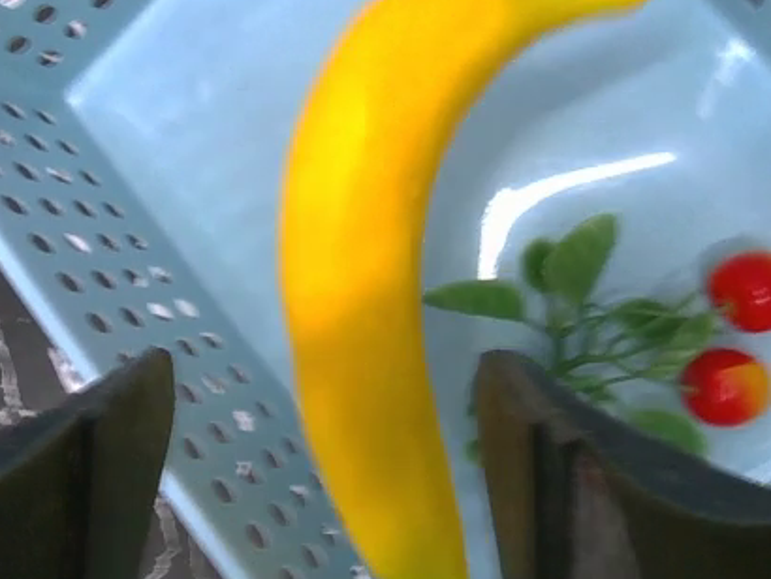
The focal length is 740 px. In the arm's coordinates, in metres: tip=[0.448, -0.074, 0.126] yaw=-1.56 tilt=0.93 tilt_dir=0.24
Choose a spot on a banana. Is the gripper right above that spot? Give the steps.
Banana: pixel (425, 47)
Going straight down, the gripper lands at: (346, 356)
Gap right in the image ≈ 0.017 m
Gap up in the image ≈ 0.068 m
Image right, in the arm's axes = (cos(yaw), sin(yaw)) = (cos(-1.56), sin(-1.56)) = (0.011, -1.000)
Image up, in the arm's axes = (-sin(yaw), cos(yaw)) = (1.000, 0.011)
Move = gap right · image right + gap up · image up = 0.017 · (0.011, -1.000) + 0.068 · (1.000, 0.011) = (0.068, -0.016) m
New position = tip + move = (0.448, -0.074) + (0.068, -0.016) = (0.516, -0.090) m
Distance to move = √(0.068² + (-0.016)²) = 0.070 m
Lined up (within 0.02 m)? 0.070 ≥ 0.02, so no
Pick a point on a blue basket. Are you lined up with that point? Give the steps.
Blue basket: pixel (98, 74)
Going straight down, the gripper lands at: (346, 356)
Gap right in the image ≈ -0.125 m
Gap up in the image ≈ 0.096 m
Image right, in the arm's axes = (cos(yaw), sin(yaw)) = (cos(-1.56), sin(-1.56)) = (0.011, -1.000)
Image up, in the arm's axes = (-sin(yaw), cos(yaw)) = (1.000, 0.011)
Move = gap right · image right + gap up · image up = -0.125 · (0.011, -1.000) + 0.096 · (1.000, 0.011) = (0.095, 0.126) m
New position = tip + move = (0.448, -0.074) + (0.095, 0.126) = (0.543, 0.052) m
Distance to move = √(0.095² + 0.126²) = 0.158 m
Lined up (within 0.02 m)? 0.158 ≥ 0.02, so no
